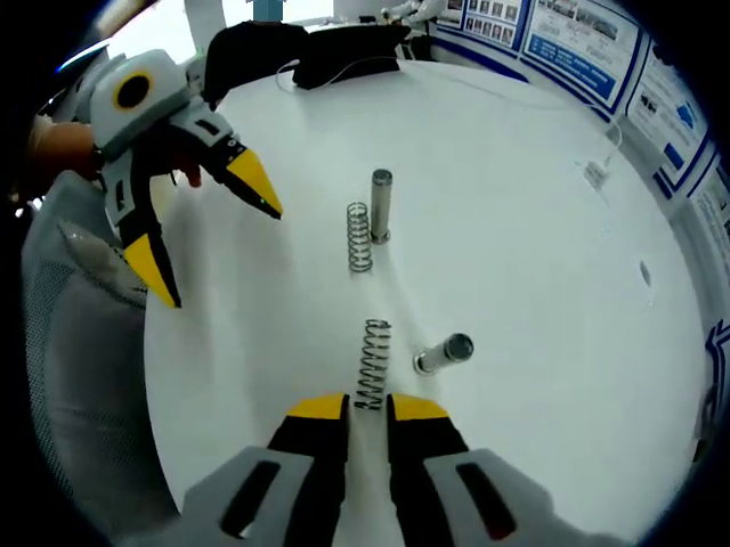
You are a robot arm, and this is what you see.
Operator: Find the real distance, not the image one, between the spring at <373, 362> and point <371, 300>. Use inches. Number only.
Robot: 1.6
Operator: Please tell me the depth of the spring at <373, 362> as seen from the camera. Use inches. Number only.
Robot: 5.4
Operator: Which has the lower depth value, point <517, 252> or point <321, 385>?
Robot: point <321, 385>
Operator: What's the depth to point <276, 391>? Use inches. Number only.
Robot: 5.0
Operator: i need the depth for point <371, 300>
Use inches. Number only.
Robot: 6.0
